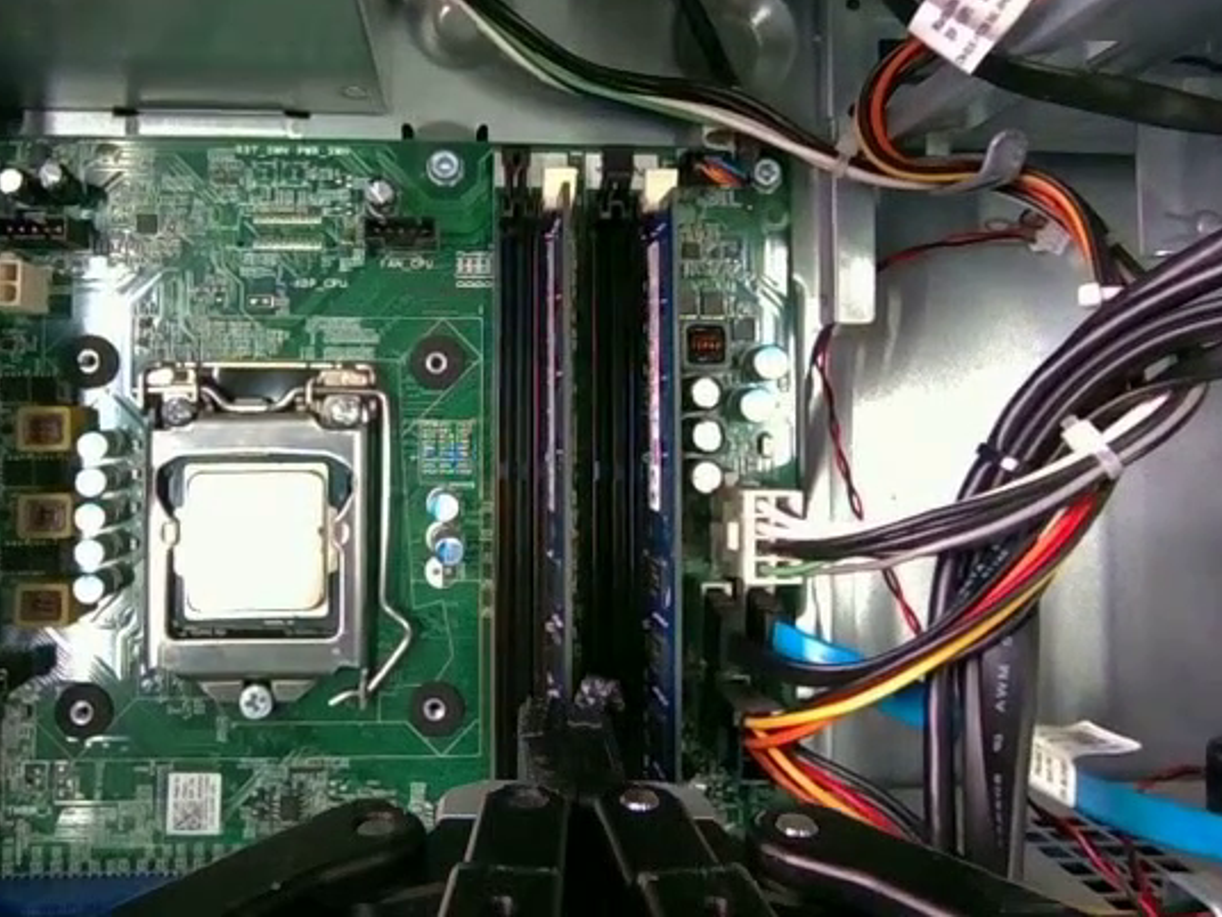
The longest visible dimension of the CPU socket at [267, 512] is 2.6 inches.
